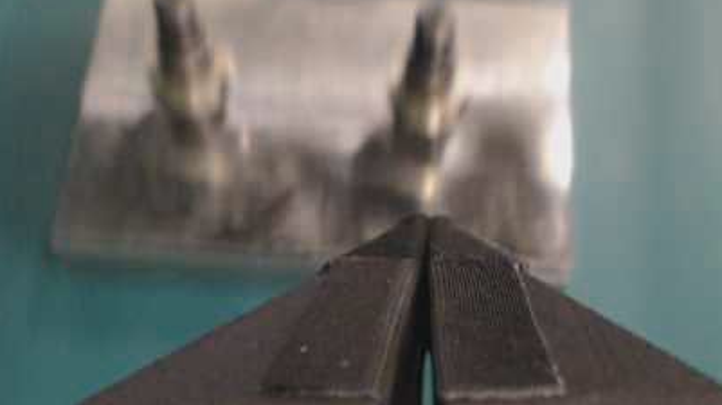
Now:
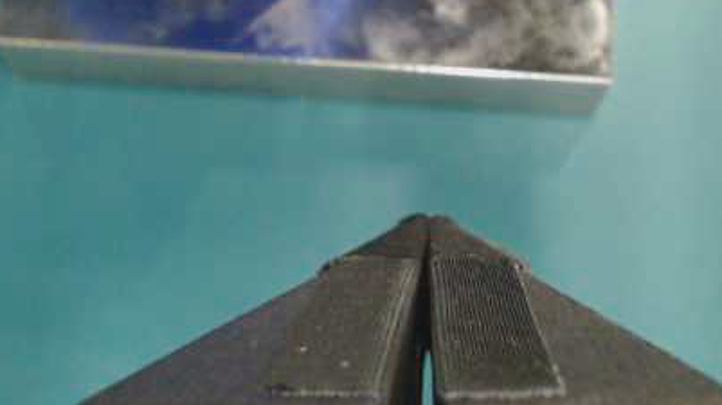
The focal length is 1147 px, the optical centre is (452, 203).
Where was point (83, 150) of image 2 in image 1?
[118, 340]
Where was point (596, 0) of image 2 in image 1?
[556, 216]
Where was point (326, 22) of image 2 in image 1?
[332, 230]
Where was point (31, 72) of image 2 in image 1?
[79, 274]
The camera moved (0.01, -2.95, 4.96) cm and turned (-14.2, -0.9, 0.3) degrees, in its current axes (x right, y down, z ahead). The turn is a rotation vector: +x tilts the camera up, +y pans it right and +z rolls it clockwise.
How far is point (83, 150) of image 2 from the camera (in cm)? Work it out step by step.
Same point in image 1: (118, 340)
Lens distortion: small
Without the rotation = (118, 340) rotated by (14.2, 0.9, -0.3) degrees = (137, 56)
Shift in y = 56 - 150 = -94 px
Pixels from centre = 56 - 203 = -147 px
Depth = (focal length * move down - pixels from centre * move ahead) / shift = (1147 * (-2.95) - (-147) * 4.96) / (-94) = (-3383.65 - (-729.12)) / (-94) = -2654.53 / (-94) = 28.2 cm
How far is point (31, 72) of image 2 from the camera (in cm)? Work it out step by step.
Same point in image 1: (79, 274)
Lens distortion: small
Without the rotation = (79, 274) rotated by (14.2, 0.9, -0.3) degrees = (93, -11)
Shift in y = -11 - 72 = -83 px
Pixels from centre = -11 - 203 = -214 px
Depth = (focal length * move down - pixels from centre * move ahead) / shift = (1147 * (-2.95) - (-214) * 4.96) / (-83) = (-3383.65 - (-1061.44)) / (-83) = -2322.21 / (-83) = 28.0 cm
